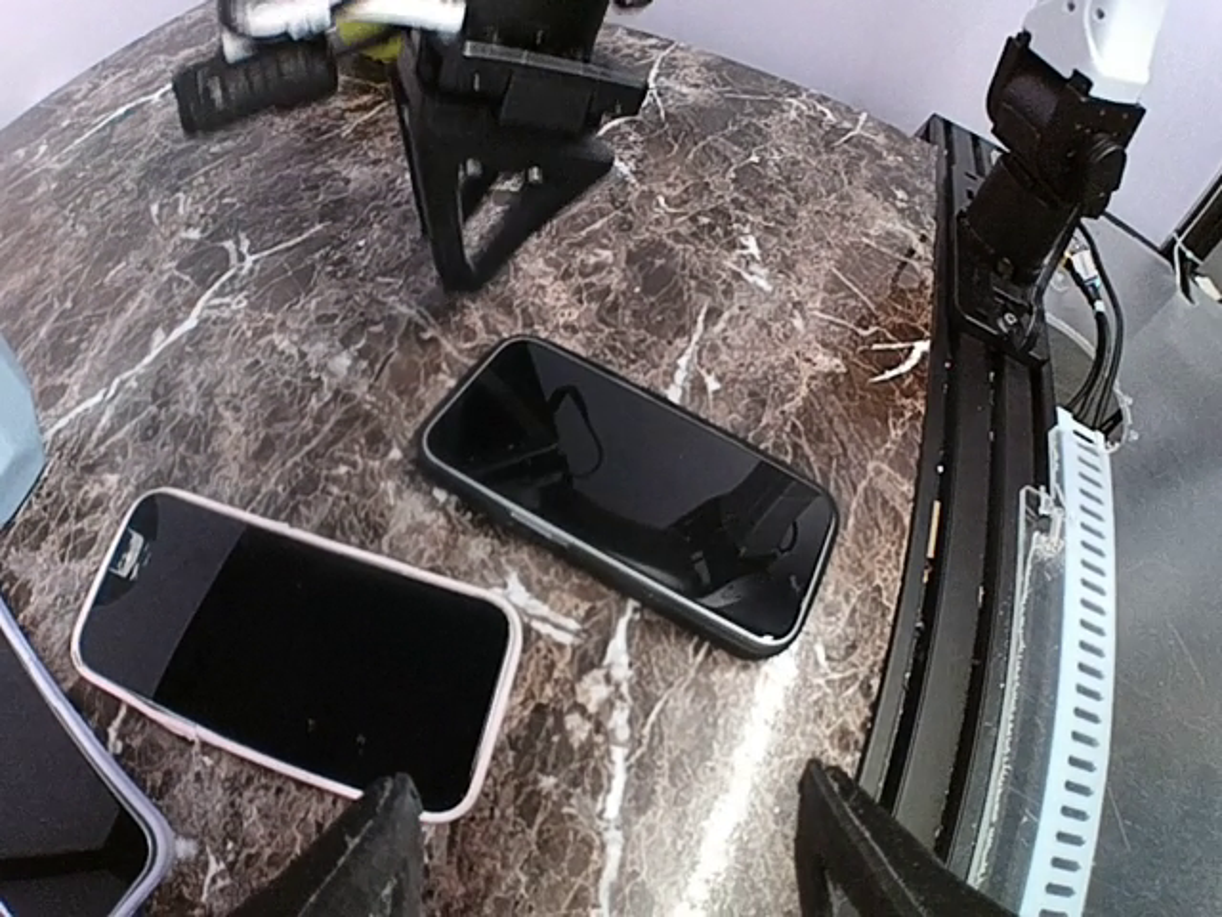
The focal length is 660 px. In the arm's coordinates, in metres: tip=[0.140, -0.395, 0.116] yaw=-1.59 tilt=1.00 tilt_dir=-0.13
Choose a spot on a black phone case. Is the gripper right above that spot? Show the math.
Black phone case: pixel (575, 553)
Going straight down, the gripper lands at: (553, 822)
Offset right in the picture ≈ 0.005 m
Offset up in the picture ≈ 0.089 m
Picture right, in the arm's axes = (cos(yaw), sin(yaw)) = (cos(-1.59), sin(-1.59)) = (-0.019, -1.000)
Picture up, in the arm's axes = (-sin(yaw), cos(yaw)) = (1.000, -0.019)
Move = offset right · picture right + offset up · picture up = 0.005 · (-0.019, -1.000) + 0.089 · (1.000, -0.019) = (0.089, -0.007) m
Goal = tip + move = (0.140, -0.395) + (0.089, -0.007) = (0.229, -0.402) m
Length of the move = √(0.089² + (-0.007)²) = 0.089 m
Lined up (within 0.02 m)? 0.089 ≥ 0.02, so no
